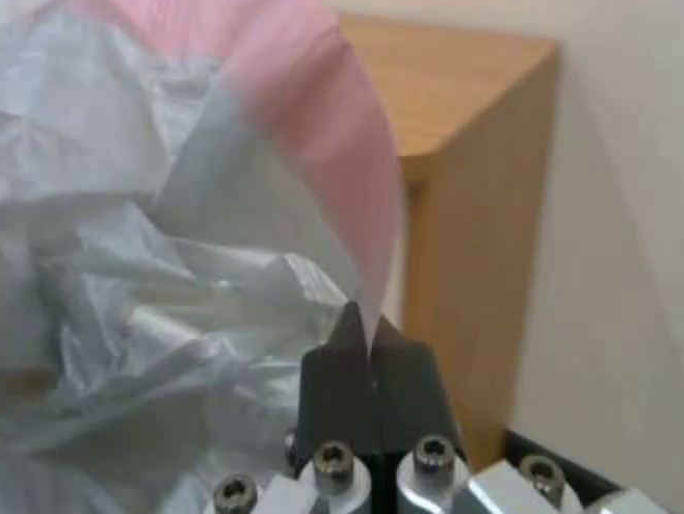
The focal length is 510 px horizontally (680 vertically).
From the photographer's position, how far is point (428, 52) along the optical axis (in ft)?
1.617

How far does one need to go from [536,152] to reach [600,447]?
0.337 m

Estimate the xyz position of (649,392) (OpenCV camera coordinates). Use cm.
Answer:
(37.2, 12.4, 62.3)

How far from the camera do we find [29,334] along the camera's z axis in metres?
0.174

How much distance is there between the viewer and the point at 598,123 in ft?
1.841

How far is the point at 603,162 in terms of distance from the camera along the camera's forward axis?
57.0cm

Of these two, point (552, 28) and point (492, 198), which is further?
point (552, 28)

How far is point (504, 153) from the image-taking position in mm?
440

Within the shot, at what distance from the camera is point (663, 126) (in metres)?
0.530

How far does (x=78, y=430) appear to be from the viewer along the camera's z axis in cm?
17.5

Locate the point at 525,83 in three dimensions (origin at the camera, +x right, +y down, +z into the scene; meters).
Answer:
(0.161, -0.114, 0.458)

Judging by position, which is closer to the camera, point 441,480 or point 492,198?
point 441,480

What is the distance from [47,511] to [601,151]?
574 mm

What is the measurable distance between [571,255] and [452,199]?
0.336 meters

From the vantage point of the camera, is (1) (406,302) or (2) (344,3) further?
(2) (344,3)

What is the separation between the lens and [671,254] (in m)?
0.562

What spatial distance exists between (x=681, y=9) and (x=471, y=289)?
0.290m

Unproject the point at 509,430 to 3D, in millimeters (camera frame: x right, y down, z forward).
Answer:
(245, 191, 746)

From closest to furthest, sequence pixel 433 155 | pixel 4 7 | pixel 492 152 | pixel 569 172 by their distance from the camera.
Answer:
1. pixel 433 155
2. pixel 492 152
3. pixel 4 7
4. pixel 569 172

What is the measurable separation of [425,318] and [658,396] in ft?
1.390

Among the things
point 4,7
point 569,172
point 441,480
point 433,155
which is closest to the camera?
point 441,480

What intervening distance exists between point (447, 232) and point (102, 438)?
0.815 ft

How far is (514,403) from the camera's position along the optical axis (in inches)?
28.81
